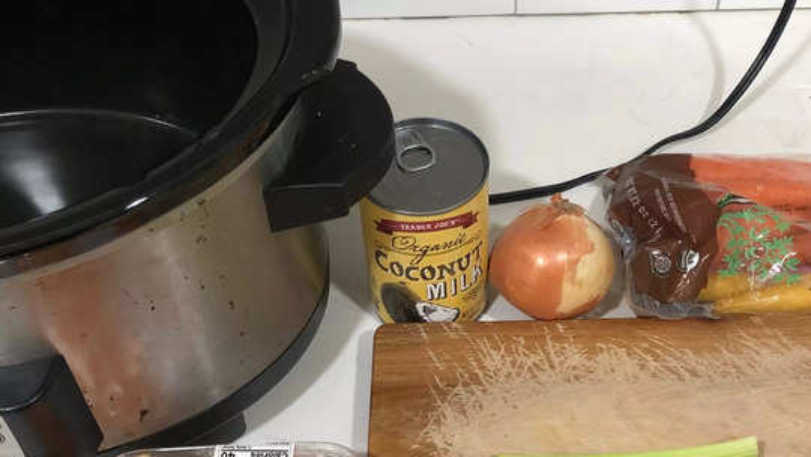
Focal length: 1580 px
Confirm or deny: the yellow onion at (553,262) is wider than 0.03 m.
Yes
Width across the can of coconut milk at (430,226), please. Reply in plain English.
Around 0.075 m across.
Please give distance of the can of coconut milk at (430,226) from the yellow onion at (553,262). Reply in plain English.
roughly 0.091 m
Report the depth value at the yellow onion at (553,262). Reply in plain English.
Maybe 0.977 m.
